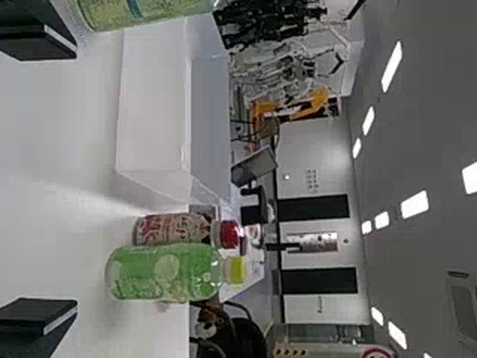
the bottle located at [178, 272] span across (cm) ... 6.4
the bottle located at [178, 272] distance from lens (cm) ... 34.8
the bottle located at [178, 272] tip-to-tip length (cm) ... 15.7
